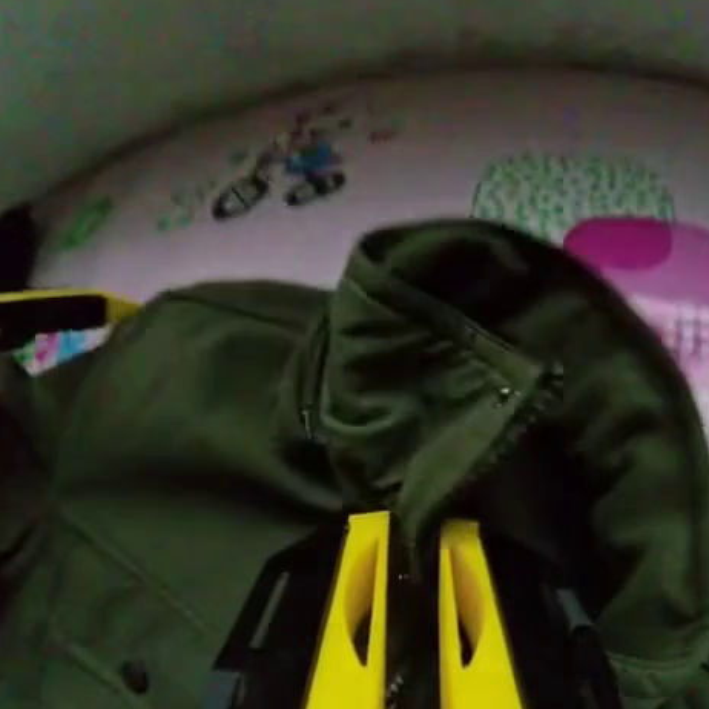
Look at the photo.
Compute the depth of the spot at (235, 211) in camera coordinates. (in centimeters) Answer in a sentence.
Seen from the camera, the spot at (235, 211) lies at a depth of 35.2 centimeters.

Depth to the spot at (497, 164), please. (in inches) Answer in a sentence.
The spot at (497, 164) lies at roughly 11.1 inches from the camera.

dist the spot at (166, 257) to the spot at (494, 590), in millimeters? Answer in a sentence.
Going straight from the spot at (166, 257) to the spot at (494, 590) covers 366 millimeters.

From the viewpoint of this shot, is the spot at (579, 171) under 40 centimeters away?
yes

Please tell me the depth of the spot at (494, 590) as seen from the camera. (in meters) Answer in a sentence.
In this image, the depth of the spot at (494, 590) is roughly 0.075 meters.

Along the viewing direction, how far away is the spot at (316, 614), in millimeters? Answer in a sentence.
In camera coordinates, the spot at (316, 614) has a depth of 72 millimeters.

